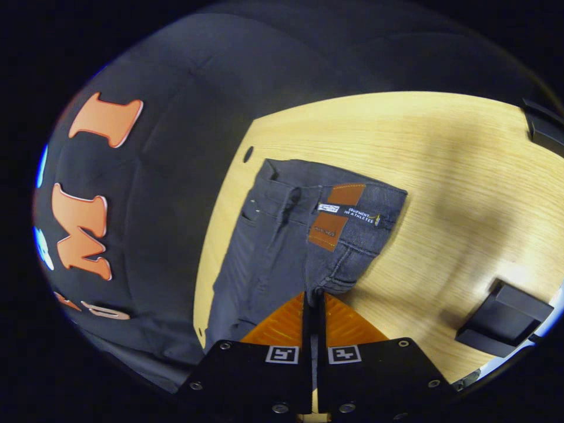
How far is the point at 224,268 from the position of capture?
1.231ft

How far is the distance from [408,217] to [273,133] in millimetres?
349

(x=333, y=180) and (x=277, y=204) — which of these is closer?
(x=333, y=180)

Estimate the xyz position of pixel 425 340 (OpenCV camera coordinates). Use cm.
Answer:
(10.5, 11.5, 7.8)

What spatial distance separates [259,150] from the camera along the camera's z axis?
415 mm

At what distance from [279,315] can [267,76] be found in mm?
669

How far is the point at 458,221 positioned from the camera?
0.300 feet

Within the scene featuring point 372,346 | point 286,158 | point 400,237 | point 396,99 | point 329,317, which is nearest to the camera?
point 372,346

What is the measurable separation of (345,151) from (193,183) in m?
0.471

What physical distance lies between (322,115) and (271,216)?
0.202 m

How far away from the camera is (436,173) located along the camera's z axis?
0.373 ft

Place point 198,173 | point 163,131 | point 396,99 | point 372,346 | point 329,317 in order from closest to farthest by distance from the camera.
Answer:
1. point 372,346
2. point 329,317
3. point 396,99
4. point 163,131
5. point 198,173

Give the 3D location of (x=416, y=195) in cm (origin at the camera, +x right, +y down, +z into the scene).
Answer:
(11.0, -1.6, 12.6)

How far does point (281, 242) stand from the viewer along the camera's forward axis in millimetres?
230

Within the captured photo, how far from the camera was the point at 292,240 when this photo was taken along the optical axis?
21.8 centimetres

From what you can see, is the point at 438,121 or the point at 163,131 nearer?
the point at 438,121

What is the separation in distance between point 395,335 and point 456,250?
0.306 feet

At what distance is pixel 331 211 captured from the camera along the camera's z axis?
0.178m

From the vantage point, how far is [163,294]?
0.577m

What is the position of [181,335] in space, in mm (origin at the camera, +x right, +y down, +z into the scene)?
(-587, 739, 689)

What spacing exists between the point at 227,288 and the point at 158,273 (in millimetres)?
412

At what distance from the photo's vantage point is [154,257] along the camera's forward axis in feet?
1.692
